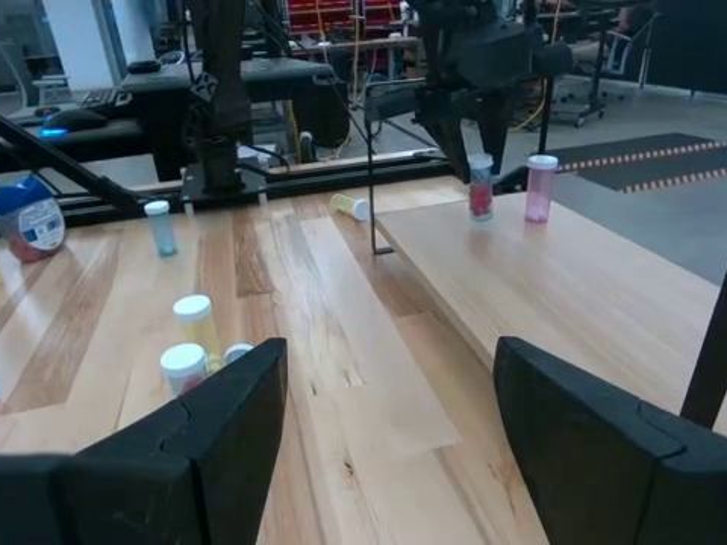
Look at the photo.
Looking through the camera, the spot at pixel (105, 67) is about 13.3 feet away.
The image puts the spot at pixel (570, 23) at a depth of 15.4 feet.
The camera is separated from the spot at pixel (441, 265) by 1.4 feet.
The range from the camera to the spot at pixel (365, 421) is 1.1 feet.
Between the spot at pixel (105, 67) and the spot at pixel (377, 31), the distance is 8.2 feet.
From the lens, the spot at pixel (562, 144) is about 13.9 feet away.
